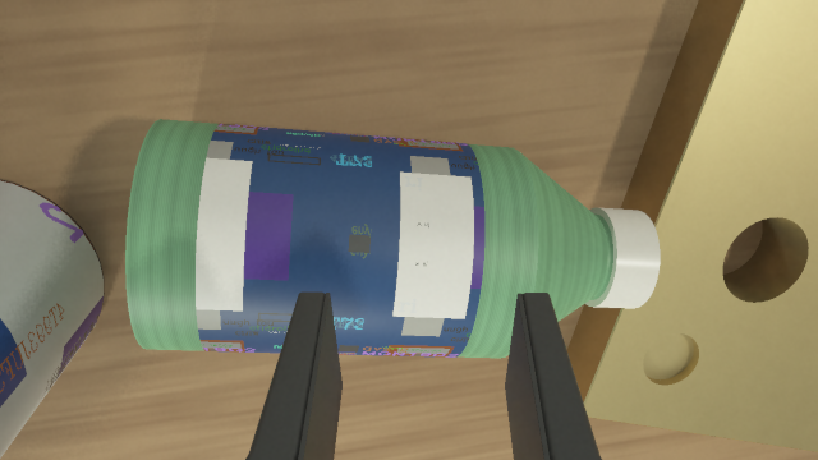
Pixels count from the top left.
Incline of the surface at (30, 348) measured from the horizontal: 90 deg
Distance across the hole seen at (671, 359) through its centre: 20 mm
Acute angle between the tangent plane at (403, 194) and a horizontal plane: 43 deg
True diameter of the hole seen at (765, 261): 30 mm
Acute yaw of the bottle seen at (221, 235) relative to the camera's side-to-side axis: 6 deg
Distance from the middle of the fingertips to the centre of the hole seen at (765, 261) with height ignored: 131 mm
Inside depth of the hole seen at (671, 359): 3 mm
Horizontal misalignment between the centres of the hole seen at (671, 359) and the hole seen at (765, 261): 45 mm
